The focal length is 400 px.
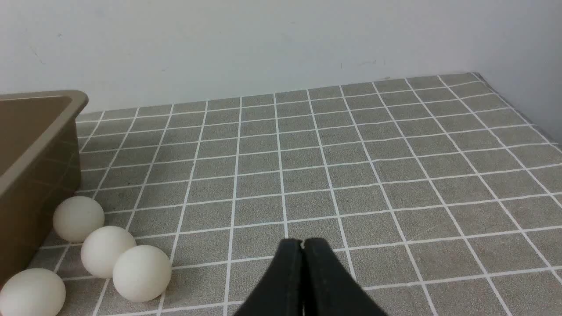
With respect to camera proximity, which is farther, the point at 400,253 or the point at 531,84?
the point at 531,84

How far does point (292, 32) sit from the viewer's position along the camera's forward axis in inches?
20.65

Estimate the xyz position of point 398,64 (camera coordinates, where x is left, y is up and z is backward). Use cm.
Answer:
(-15.5, 14.4, -56.8)

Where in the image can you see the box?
(44,119)

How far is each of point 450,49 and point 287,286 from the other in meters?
0.56

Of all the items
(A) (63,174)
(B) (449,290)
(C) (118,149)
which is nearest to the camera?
(B) (449,290)

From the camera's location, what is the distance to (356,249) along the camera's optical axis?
12.75 inches

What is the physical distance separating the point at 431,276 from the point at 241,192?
7.50 inches

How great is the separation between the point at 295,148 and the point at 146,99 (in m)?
0.24

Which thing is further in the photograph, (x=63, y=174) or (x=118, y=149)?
(x=118, y=149)

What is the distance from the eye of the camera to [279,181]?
0.41m

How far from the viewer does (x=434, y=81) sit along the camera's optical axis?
0.57 metres

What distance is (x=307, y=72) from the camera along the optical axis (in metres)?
0.56

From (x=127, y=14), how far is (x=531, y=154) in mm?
485

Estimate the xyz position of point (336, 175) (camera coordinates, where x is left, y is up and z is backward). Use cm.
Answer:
(-4.8, -1.0, -40.8)

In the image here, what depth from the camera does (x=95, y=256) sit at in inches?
11.72

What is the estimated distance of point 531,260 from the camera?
0.30 meters

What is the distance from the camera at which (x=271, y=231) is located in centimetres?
34.9
